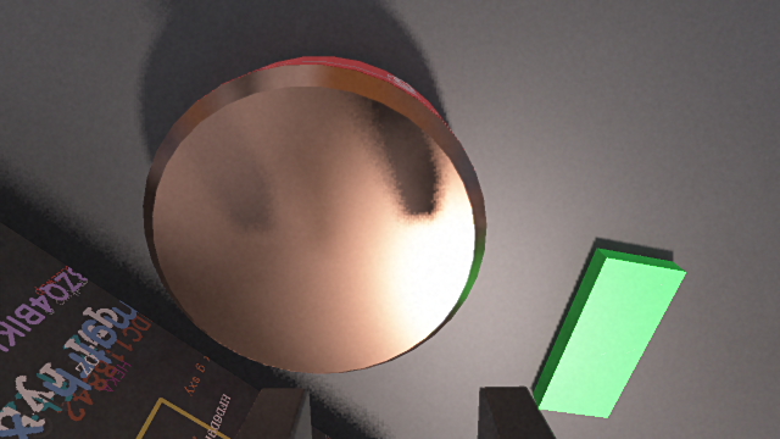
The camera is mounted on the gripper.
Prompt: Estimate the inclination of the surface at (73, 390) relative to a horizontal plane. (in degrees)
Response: 90°

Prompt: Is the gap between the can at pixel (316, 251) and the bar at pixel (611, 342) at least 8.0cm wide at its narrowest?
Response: Nope

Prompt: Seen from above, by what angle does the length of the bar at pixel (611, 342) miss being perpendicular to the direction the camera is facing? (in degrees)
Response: 78°

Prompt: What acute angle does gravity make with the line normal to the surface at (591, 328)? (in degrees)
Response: 0°

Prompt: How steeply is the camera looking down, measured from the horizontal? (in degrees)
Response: 66°

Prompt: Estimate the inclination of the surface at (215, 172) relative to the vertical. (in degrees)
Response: 90°

